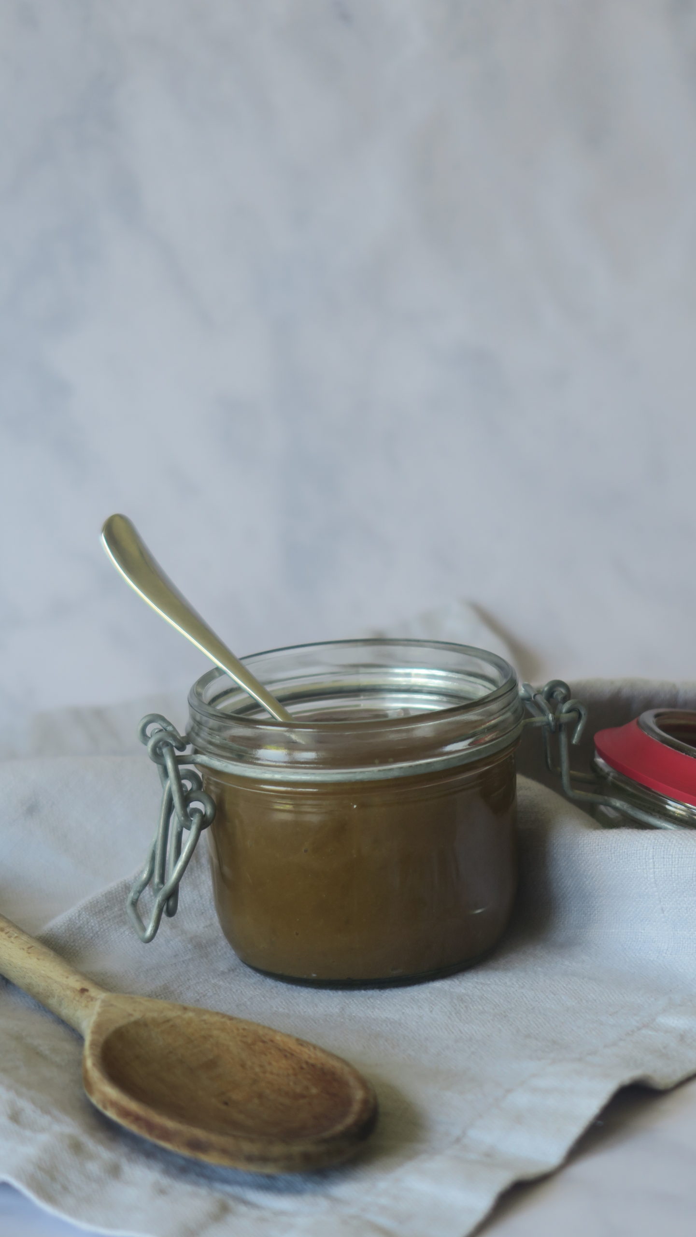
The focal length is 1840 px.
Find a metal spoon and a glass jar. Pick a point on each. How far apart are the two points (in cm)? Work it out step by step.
Metal spoon: at (178, 606), depth ~ 53.8 cm
Glass jar: at (363, 808), depth ~ 50.1 cm
Offset in the image plane ~ 7.7 cm
Depth offset = 53.8 - 50.1 = 3.7 cm
Distance = sqrt(offset in the image plane**2 + depth offset**2) = sqrt(7.7**2 + 3.7**2) = 8.5 cm
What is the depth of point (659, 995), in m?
0.50
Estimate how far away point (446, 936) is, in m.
0.51
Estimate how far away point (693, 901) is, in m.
0.51
